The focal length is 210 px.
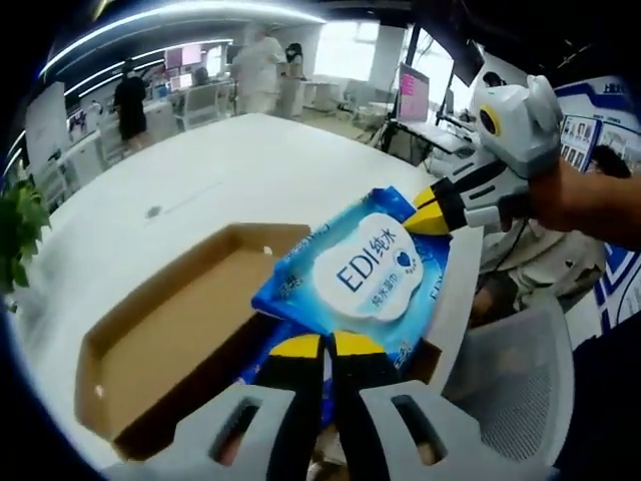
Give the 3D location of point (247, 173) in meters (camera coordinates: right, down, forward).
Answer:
(-0.200, -0.163, 0.482)

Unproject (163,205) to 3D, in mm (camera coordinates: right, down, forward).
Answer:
(-370, -75, 365)

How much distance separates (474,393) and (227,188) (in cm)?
57.5

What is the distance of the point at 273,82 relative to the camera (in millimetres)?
2330

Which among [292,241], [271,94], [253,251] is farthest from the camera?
[271,94]

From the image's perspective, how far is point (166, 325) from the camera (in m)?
0.183

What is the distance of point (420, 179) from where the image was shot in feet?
1.919

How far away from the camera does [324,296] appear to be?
0.125m

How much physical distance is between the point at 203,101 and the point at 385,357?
2.691m

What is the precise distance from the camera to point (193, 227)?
0.333 meters

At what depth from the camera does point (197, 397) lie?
0.125 m

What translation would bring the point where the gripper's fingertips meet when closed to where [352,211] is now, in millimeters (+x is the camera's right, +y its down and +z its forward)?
(22, -73, 52)

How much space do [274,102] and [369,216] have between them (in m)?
3.196

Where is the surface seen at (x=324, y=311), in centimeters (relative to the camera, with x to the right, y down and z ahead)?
(-0.3, 4.2, 12.0)

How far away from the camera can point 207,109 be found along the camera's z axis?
181.8 cm

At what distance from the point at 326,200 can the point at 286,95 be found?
11.292 ft

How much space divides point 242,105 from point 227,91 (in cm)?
77.0

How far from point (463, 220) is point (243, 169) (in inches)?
19.73

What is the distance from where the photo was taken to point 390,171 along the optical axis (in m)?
0.585

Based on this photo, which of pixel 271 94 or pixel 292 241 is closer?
pixel 292 241

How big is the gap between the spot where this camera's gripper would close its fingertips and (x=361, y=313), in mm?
23

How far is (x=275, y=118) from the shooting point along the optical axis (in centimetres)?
88.3

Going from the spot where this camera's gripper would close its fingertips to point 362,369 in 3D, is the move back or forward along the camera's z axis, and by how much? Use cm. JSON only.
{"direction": "back", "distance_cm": 5.2}

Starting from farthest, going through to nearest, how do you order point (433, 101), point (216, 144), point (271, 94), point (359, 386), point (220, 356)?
1. point (433, 101)
2. point (271, 94)
3. point (216, 144)
4. point (220, 356)
5. point (359, 386)

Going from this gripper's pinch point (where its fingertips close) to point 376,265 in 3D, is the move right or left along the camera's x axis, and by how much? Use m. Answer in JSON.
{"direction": "right", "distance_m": 0.038}

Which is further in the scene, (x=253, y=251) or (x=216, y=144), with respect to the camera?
(x=216, y=144)

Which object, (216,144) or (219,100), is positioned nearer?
(216,144)
